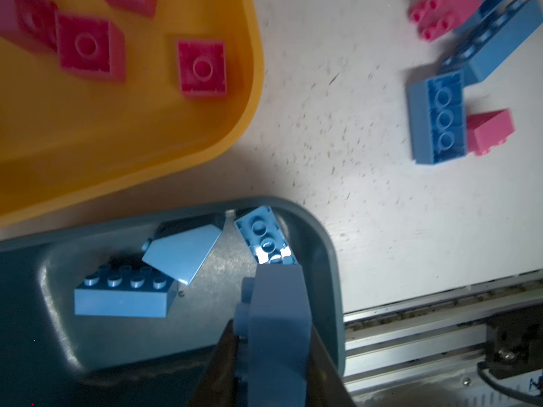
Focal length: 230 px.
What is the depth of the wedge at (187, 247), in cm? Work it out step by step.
Real size ~ 3.1 cm
Edge pixels: (167, 235), (205, 259)
Apparent size = sqrt((205 - 167)**2 + (259 - 235)**2) = 45 px
Depth = focal length * real size / apparent size = 230 * 3.1 / 45 = 15.8 cm
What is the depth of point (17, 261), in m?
0.17
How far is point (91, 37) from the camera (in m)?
0.14
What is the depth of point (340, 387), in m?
0.06
